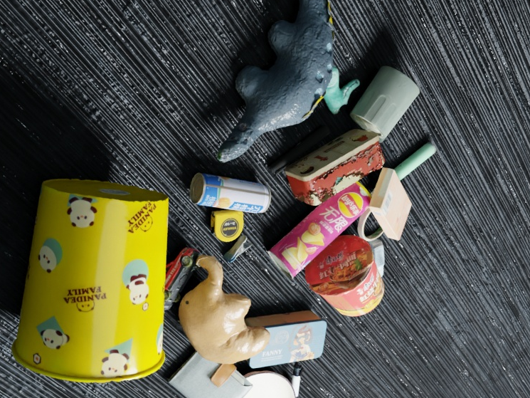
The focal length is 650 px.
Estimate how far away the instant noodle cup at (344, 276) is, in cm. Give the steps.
Opposite edges: (324, 249), (379, 304)
True size parallel to the image plane ≈ 15.0 cm
Apparent size = sqrt((379 - 324)^2 + (304 - 249)^2) = 78 px
Depth = focal length * true size / apparent size = 650 * 15.0 / 78 = 125.0 cm
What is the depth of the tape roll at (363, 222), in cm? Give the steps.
Opposite edges: (361, 215), (377, 239)
True size parallel to the image plane ≈ 5.7 cm
Apparent size = sqrt((377 - 361)^2 + (239 - 215)^2) = 29 px
Depth = focal length * true size / apparent size = 650 * 5.7 / 29 = 127.8 cm
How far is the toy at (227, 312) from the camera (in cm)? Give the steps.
Opposite edges: (199, 256), (257, 353)
True size parallel to the image plane ≈ 20.0 cm
Apparent size = sqrt((257 - 199)^2 + (353 - 256)^2) = 113 px
Depth = focal length * true size / apparent size = 650 * 20.0 / 113 = 115.0 cm
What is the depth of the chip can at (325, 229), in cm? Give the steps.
Opposite edges: (277, 266), (364, 187)
True size parallel to the image plane ≈ 22.1 cm
Apparent size = sqrt((364 - 277)^2 + (266 - 187)^2) = 118 px
Depth = focal length * true size / apparent size = 650 * 22.1 / 118 = 121.7 cm
